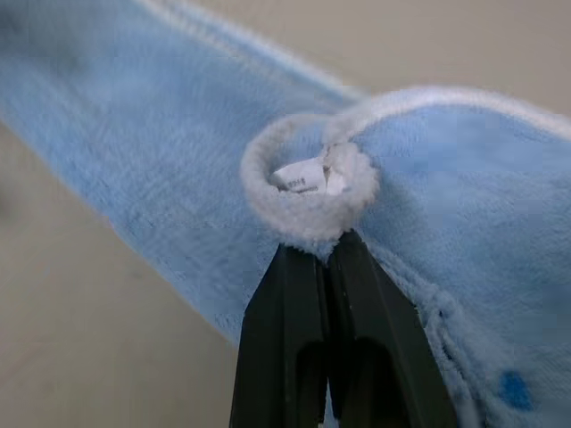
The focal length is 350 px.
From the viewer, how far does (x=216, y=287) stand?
0.320ft

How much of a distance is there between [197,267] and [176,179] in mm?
30

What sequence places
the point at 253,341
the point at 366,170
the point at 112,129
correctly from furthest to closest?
the point at 112,129 > the point at 366,170 > the point at 253,341

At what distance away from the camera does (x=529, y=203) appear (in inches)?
3.92

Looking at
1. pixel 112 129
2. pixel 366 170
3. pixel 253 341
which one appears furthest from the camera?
pixel 112 129

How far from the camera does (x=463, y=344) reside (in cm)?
8.1

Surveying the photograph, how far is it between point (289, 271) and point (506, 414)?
2.11 inches

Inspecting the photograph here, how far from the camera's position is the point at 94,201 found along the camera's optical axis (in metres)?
0.115

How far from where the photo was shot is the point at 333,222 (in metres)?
0.073

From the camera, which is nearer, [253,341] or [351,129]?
[253,341]

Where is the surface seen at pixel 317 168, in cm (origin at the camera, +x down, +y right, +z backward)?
(-1.1, 0.9, -8.8)

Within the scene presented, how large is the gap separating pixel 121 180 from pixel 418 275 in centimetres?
9.4

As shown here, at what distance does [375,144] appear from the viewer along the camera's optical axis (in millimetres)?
106

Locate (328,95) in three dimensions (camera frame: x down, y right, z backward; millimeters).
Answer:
(-48, 19, -144)

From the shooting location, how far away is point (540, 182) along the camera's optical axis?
101mm

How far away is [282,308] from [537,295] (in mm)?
71

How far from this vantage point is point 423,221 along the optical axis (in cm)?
10.0

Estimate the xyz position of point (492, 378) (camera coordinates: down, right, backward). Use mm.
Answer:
(36, 46, -76)

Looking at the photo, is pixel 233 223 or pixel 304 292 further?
pixel 233 223

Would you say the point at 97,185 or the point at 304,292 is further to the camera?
the point at 97,185

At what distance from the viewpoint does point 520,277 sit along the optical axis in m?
0.093

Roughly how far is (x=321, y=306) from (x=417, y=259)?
4.3cm
